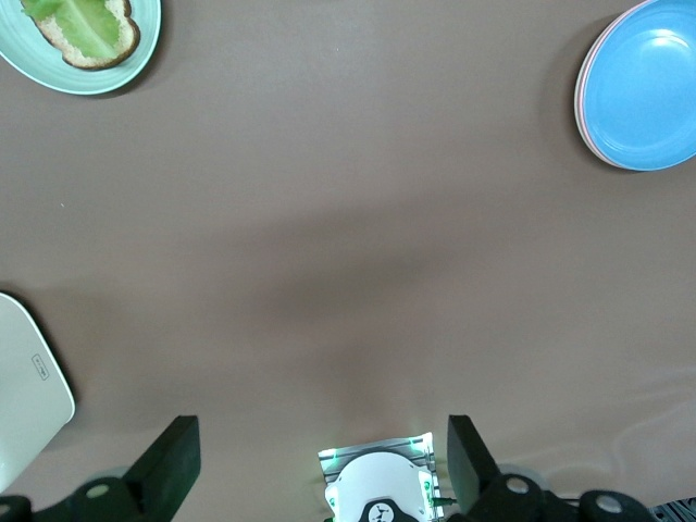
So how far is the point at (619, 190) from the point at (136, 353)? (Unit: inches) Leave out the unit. 29.1
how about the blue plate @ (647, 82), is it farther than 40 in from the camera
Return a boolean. False
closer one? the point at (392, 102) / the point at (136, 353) point at (392, 102)
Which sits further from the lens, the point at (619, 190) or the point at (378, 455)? point at (378, 455)
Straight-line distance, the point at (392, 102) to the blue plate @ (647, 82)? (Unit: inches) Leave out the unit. 12.9
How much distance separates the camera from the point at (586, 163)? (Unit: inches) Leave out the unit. 22.5
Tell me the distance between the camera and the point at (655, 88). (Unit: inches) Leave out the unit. 21.2
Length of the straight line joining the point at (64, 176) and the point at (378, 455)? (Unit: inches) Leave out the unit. 24.4
